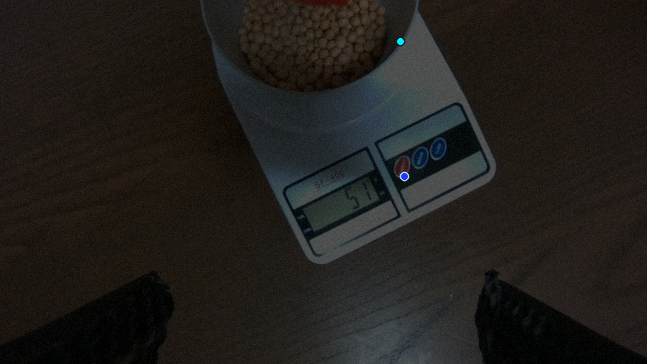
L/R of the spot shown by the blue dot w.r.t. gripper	Right
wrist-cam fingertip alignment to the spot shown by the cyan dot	Right 0.04 metres, up 0.06 metres
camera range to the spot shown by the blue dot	0.23 metres
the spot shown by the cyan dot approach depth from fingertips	0.12 metres
